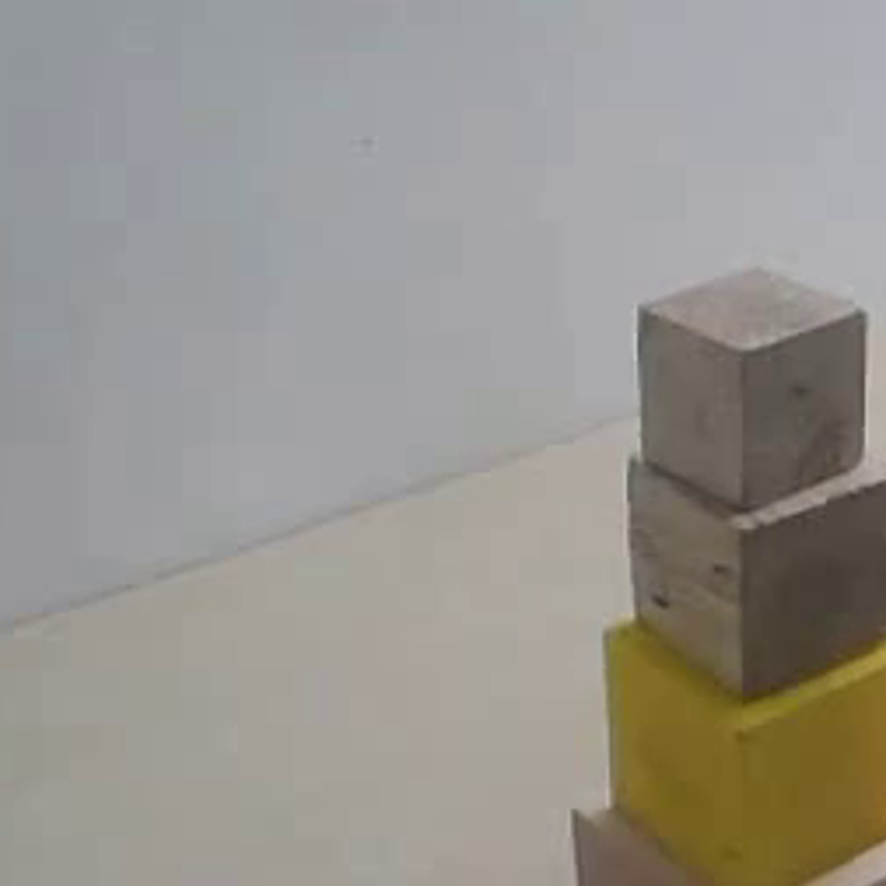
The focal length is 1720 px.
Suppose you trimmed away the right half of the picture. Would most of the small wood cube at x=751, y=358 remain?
No
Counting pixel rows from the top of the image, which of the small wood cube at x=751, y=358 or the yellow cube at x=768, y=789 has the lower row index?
The small wood cube
